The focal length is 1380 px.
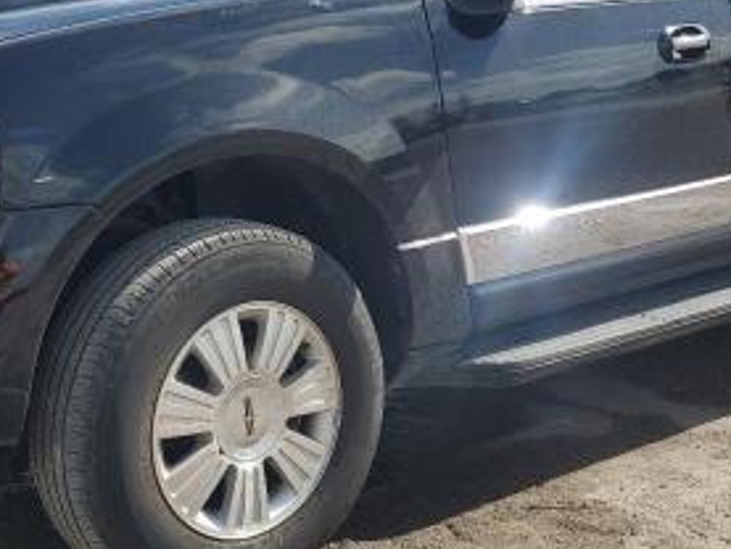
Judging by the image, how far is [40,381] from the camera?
2.91 m

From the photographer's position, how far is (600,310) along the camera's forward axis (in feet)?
13.2

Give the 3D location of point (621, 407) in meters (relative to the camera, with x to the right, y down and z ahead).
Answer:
(0.86, 0.45, 4.70)

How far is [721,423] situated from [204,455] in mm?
2066

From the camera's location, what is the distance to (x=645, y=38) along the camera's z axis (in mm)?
3969

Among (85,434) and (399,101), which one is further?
(399,101)

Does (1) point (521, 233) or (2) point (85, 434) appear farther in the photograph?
(1) point (521, 233)

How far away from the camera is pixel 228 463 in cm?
316

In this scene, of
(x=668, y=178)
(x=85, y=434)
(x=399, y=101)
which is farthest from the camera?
(x=668, y=178)

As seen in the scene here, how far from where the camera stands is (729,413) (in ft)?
15.2

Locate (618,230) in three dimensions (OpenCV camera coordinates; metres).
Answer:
(0.72, -0.13, 3.95)

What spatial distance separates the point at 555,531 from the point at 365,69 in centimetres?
129

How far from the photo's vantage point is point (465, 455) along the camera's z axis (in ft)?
14.0

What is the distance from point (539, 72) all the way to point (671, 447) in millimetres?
1313

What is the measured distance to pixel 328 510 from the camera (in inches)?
132

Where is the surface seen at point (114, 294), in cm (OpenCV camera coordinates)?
(-53, 4, 291)

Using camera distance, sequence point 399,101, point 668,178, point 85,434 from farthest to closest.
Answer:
point 668,178
point 399,101
point 85,434

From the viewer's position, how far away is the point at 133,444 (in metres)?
2.93

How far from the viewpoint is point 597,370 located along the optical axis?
515 centimetres

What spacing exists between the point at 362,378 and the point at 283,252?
398mm

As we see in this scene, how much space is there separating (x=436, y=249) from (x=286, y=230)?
1.34 ft

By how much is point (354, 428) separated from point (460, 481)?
0.77m

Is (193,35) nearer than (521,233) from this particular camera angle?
Yes
